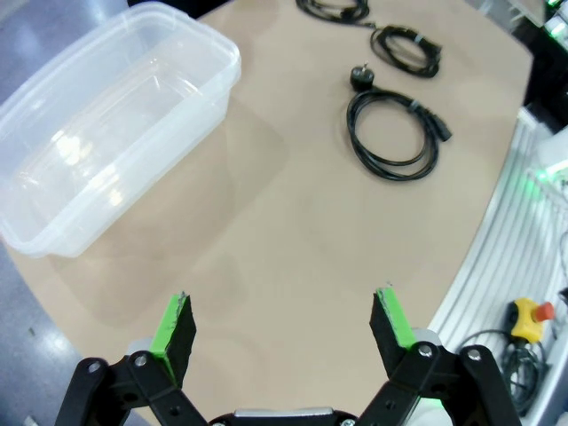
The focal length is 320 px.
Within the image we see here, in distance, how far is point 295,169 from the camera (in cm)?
42.2

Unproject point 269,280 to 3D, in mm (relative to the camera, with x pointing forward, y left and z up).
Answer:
(371, 16, -73)

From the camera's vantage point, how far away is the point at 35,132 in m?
0.345

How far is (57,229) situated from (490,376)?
327 mm

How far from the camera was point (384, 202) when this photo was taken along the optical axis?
0.424 metres

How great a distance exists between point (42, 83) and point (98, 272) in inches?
10.15

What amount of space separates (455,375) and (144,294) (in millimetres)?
342

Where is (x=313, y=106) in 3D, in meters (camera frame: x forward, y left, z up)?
(0.460, -0.046, 0.166)

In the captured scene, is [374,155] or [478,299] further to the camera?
[478,299]

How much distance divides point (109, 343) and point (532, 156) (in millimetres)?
1032

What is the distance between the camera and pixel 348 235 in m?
0.401

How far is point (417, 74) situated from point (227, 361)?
21.77 inches

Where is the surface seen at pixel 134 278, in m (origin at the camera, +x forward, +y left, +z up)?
(0.349, 0.176, -0.072)

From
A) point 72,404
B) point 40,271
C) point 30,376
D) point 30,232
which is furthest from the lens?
point 30,376

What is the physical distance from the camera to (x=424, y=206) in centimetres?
43.1

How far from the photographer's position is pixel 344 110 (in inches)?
18.36

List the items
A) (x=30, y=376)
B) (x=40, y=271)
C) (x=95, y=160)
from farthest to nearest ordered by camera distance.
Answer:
(x=30, y=376) > (x=95, y=160) > (x=40, y=271)

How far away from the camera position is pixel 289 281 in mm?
373

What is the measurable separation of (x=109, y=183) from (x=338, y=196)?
27.7 cm

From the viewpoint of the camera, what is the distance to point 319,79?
0.481 meters

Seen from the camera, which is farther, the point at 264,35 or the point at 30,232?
the point at 264,35

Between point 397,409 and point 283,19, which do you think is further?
point 283,19

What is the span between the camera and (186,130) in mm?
371
